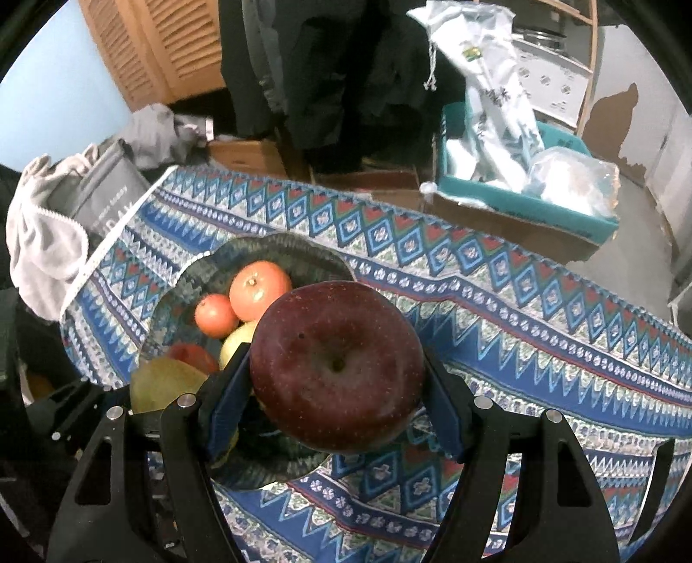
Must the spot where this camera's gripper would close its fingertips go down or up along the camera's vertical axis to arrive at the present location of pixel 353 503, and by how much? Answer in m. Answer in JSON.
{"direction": "down", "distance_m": 0.128}

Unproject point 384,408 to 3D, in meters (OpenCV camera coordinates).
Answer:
(0.016, 0.042, 0.080)

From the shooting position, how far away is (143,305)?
31.4 centimetres

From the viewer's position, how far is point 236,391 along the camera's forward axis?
87 mm

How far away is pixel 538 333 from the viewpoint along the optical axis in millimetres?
198

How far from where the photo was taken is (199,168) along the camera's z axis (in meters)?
0.421

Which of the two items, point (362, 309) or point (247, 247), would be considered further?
point (247, 247)

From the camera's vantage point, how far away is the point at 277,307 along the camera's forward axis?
10.1cm

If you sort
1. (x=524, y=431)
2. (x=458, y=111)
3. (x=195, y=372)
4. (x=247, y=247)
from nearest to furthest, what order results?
1. (x=524, y=431)
2. (x=195, y=372)
3. (x=247, y=247)
4. (x=458, y=111)

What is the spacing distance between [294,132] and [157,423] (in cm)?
52.2

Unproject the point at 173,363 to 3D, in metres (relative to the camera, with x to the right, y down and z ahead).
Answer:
(-0.101, 0.052, 0.140)

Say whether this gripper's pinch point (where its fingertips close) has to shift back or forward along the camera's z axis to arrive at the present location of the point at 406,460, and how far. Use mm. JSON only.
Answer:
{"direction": "forward", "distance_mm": 32}

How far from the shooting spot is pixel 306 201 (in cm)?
32.1

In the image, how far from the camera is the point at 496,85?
310 millimetres

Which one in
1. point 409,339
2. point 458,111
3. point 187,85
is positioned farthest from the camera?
point 187,85

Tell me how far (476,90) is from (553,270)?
0.289m

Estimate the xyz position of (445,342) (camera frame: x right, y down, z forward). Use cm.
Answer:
(9.0, 5.0, 20.0)

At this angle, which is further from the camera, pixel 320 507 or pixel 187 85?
pixel 187 85

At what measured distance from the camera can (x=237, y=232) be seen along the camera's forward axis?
34.0cm

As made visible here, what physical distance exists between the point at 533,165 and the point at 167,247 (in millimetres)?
609

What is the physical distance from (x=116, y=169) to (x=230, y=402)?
64.6cm

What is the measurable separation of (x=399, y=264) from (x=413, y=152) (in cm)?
48.8

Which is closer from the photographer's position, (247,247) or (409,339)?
(409,339)

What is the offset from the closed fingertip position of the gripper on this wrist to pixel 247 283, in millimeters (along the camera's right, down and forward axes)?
(-82, -34, 108)

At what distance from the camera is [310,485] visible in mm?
176

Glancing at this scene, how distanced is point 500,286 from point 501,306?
19 millimetres

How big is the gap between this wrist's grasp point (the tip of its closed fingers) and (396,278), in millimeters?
151
